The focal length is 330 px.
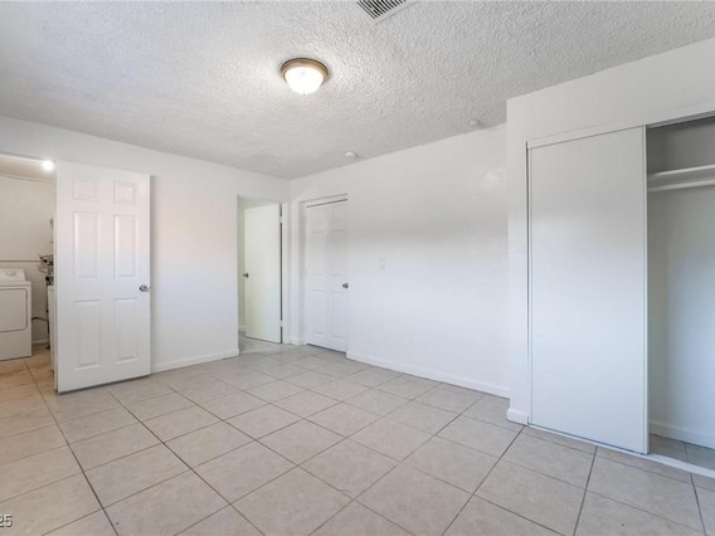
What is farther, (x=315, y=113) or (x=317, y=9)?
(x=315, y=113)

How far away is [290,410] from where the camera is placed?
8.76 feet

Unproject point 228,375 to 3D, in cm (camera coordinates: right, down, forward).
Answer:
(-141, 117, 350)

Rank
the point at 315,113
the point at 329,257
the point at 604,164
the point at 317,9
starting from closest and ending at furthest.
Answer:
1. the point at 317,9
2. the point at 604,164
3. the point at 315,113
4. the point at 329,257

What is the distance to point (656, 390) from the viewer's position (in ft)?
8.05

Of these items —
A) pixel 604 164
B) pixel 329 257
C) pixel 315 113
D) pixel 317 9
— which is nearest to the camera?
pixel 317 9

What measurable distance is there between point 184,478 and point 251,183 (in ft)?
11.8

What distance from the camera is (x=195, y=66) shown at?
205cm

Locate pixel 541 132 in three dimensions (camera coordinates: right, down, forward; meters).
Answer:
(1.34, -0.99, 2.47)

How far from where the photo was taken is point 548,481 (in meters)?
1.87

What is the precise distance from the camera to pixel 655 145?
2.45m

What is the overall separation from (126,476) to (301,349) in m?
2.88

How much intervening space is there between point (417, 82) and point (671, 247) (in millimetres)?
2128

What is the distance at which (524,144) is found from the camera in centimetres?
254

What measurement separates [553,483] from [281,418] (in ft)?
5.91

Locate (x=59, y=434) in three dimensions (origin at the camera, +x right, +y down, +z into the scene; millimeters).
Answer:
(-2085, 1167, 2194)

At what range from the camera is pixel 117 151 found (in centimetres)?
332

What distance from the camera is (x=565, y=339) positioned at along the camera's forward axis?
237cm

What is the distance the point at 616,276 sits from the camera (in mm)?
2200

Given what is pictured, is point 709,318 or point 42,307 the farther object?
point 42,307

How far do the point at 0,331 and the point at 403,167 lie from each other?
212 inches

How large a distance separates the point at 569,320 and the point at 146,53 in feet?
10.6

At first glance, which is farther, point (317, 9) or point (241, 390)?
point (241, 390)
